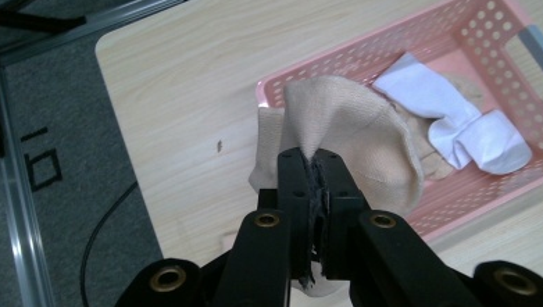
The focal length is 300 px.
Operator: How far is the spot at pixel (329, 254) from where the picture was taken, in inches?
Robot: Close to 3.2 in.
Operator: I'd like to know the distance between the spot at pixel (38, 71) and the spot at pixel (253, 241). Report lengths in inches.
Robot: I'd say 56.7 in.
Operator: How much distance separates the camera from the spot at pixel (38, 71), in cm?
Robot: Its depth is about 116.2 cm.
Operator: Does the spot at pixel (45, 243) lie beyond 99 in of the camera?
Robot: no
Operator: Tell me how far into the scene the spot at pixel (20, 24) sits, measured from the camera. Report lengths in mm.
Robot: Approximately 1061 mm.
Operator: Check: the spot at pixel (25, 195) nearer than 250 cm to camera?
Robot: yes
